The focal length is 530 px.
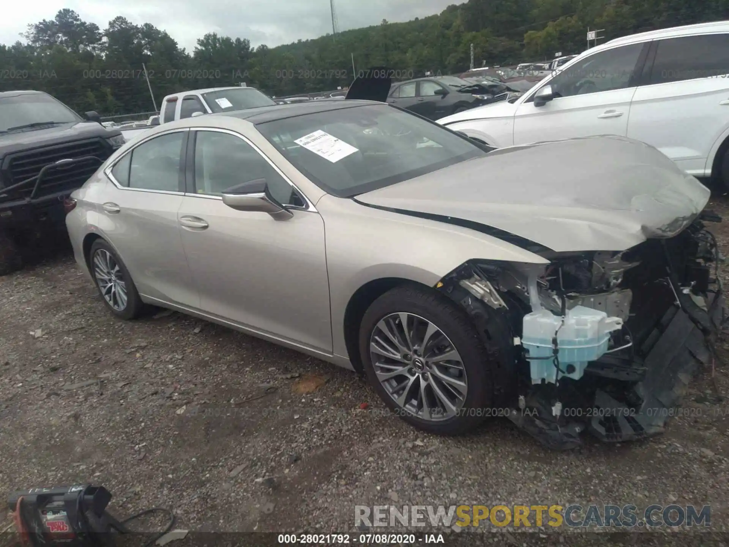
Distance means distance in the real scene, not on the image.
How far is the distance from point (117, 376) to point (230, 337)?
81cm

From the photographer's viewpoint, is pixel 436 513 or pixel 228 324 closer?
pixel 436 513

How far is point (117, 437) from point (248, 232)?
1.40 m

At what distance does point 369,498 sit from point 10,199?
559 centimetres

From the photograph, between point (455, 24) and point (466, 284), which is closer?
point (466, 284)

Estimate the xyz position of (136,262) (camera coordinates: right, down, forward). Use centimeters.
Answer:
(-171, -8, 398)

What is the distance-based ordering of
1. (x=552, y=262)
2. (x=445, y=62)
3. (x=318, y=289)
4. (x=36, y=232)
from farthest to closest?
1. (x=445, y=62)
2. (x=36, y=232)
3. (x=318, y=289)
4. (x=552, y=262)

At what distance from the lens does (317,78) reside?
129 feet

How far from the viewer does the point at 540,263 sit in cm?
215

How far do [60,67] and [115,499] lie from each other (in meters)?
38.0

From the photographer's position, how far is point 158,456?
2.83 metres

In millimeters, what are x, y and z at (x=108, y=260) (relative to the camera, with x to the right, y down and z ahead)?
(-2097, -107, 4355)

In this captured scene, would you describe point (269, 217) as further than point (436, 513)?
Yes

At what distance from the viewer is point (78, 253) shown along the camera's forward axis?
465 cm

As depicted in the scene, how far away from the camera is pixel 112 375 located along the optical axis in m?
3.74

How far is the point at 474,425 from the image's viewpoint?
8.04 ft

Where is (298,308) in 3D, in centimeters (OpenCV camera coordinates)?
(-36, 19, 292)

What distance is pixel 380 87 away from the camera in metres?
6.35

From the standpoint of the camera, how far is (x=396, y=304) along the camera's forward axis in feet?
8.10

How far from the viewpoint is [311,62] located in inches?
1645

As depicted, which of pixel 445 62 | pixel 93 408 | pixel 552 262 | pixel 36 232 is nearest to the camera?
pixel 552 262

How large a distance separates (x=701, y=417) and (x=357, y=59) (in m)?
43.8

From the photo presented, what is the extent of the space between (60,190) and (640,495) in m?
6.48
